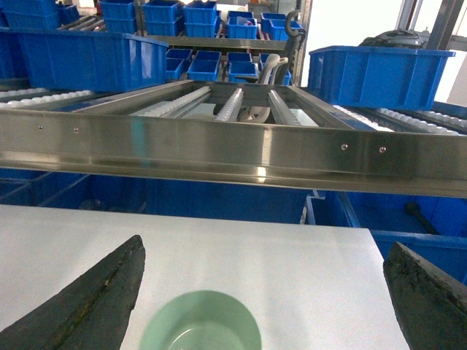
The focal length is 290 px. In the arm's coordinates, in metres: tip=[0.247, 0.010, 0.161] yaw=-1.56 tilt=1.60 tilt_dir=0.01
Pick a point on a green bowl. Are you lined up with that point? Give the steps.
Green bowl: pixel (201, 322)
Going straight down, the gripper lands: below the image
Error right in the image ~ -0.050 m
Error up in the image ~ 0.148 m
Image right, in the arm's axes = (cos(yaw), sin(yaw)) = (cos(-1.56), sin(-1.56)) = (0.011, -1.000)
Image up, in the arm's axes = (-sin(yaw), cos(yaw)) = (1.000, 0.011)
Move = error right * image right + error up * image up = -0.050 * (0.011, -1.000) + 0.148 * (1.000, 0.011) = (0.147, 0.052) m
Target = tip + move = (0.247, 0.010) + (0.147, 0.052) = (0.394, 0.062) m
Distance to move = sqrt(0.147**2 + 0.052**2) = 0.156 m
Lined up (within 0.02 m)? 0.156 >= 0.02, so no
